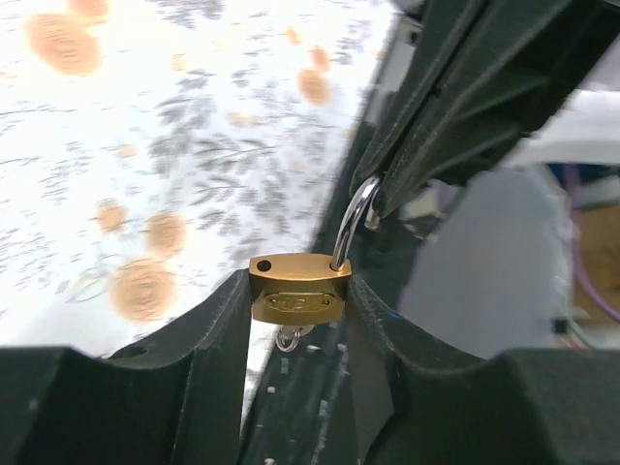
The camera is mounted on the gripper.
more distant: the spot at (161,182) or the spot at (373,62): The spot at (373,62).
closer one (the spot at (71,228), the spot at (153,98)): The spot at (71,228).
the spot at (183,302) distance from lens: 26.9 centimeters.
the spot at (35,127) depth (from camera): 23.2 centimeters.
